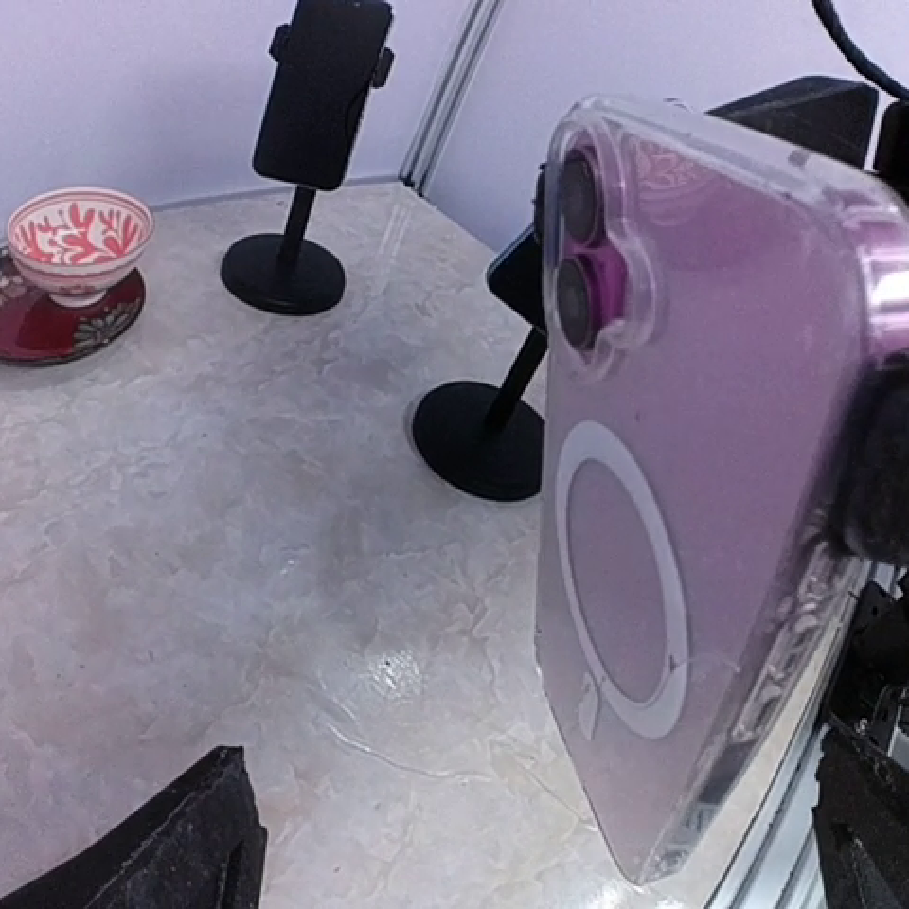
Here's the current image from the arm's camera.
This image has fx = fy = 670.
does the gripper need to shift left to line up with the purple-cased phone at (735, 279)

no

